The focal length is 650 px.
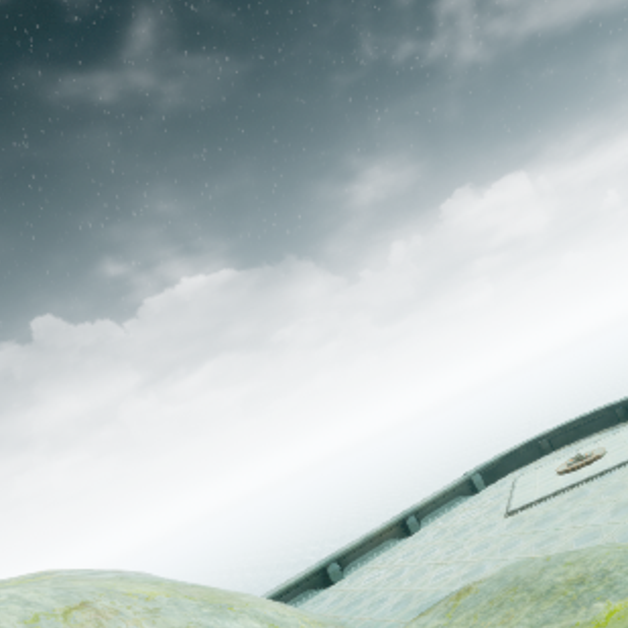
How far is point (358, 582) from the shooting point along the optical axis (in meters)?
22.5

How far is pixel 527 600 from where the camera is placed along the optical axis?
1172 cm

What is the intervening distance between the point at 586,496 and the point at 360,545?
955 cm

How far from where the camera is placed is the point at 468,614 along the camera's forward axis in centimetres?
1298

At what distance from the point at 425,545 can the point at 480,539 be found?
11.1 feet

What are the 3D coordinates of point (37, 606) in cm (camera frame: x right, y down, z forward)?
(-520, 573, 1400)

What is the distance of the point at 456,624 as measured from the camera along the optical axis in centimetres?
1280

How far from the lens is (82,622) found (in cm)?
1393

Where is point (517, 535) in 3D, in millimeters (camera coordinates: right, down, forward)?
(5956, 6373, 18192)

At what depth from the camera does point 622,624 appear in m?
8.90

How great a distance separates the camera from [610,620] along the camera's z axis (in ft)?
30.2

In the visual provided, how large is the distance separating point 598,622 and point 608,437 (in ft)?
55.3

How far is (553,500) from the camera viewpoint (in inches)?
781

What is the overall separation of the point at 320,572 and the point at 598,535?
39.4ft

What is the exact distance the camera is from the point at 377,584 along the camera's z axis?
2095 cm

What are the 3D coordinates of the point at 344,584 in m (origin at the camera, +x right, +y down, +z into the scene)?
(1.33, 9.49, 23.29)
